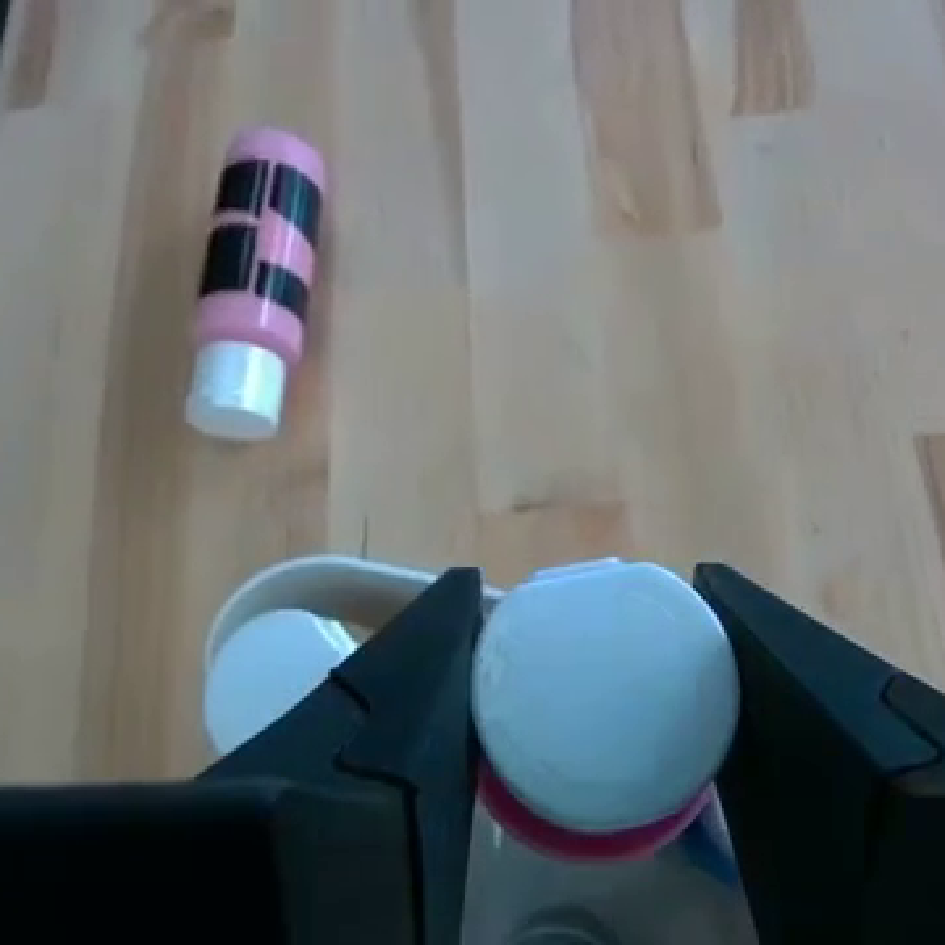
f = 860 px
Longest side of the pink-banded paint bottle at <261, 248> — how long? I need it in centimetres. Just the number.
10.2

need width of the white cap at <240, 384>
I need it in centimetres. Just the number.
2.5

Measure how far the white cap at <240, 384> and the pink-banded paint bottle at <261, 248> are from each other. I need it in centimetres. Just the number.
4.4

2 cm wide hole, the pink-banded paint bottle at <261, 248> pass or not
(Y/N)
N

